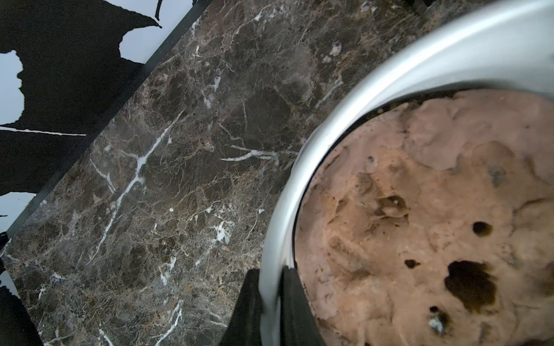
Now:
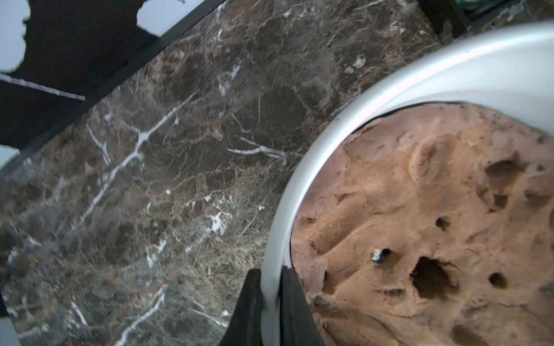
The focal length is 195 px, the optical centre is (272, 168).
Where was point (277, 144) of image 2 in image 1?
[267, 145]
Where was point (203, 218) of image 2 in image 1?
[208, 230]
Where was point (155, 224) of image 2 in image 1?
[164, 243]
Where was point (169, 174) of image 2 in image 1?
[170, 193]
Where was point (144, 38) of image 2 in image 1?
[130, 68]
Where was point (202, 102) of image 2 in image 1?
[191, 118]
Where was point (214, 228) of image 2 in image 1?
[219, 238]
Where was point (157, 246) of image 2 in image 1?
[168, 264]
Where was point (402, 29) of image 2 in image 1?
[373, 8]
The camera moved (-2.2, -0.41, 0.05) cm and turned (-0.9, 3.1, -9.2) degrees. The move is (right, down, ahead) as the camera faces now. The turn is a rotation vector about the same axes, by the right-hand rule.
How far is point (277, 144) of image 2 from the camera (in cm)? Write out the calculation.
Match in image 1: (267, 145)
Lens distortion: small
Corrected for the turn = (267, 145) rotated by (0.9, -3.1, 9.2) degrees = (260, 140)
Shift in x = 260 − 277 = -17 px
Pixels from centre = 260 − 272 = -12 px
Depth = (focal length × move right − pixels from centre × move ahead) / shift = (195 × (-2.2) − (-12) × 0.05) / (-17) = (-429 − (-0.6)) / (-17) = -428.4 / (-17) = 25.2 cm
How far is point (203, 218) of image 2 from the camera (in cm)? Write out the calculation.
Match in image 1: (208, 230)
Lens distortion: small
Corrected for the turn = (208, 230) rotated by (0.9, -3.1, 9.2) degrees = (187, 216)
Shift in x = 187 − 203 = -16 px
Pixels from centre = 187 − 272 = -85 px
Depth = (focal length × move right − pixels from centre × move ahead) / shift = (195 × (-2.2) − (-85) × 0.05) / (-16) = (-429 − (-4.25)) / (-16) = -424.75 / (-16) = 26.5 cm
